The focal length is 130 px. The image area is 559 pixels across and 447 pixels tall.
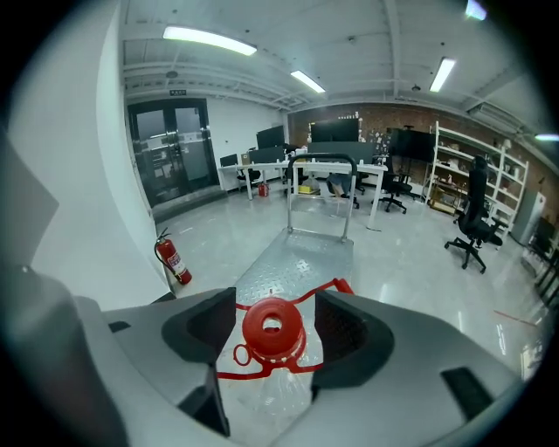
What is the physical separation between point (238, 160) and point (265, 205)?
119.0cm

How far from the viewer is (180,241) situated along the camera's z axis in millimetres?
1534

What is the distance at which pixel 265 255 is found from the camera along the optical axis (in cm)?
95.1

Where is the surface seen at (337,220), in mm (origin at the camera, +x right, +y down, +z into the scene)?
(825, -74, 1727)

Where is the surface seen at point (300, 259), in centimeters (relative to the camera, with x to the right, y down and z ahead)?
(15.9, 23.3, 88.2)

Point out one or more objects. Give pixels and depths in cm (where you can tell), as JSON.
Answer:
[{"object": "jug", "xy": [272, 330]}, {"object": "cart", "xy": [300, 257], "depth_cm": 89.9}]

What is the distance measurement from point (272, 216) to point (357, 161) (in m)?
1.321

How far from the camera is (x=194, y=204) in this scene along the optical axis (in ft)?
8.800

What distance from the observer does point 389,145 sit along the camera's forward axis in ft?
3.726

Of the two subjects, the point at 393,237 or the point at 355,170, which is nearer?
the point at 355,170

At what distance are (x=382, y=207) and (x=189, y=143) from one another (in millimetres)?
4257

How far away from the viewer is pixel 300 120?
12.270ft

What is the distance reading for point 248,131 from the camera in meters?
3.315

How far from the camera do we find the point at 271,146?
1.995 m

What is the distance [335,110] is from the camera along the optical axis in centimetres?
294.6

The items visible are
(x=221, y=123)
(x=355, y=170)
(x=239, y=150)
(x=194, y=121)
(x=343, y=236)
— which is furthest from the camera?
(x=239, y=150)

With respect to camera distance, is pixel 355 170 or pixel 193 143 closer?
pixel 355 170

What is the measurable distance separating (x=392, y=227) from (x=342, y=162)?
1.100 meters
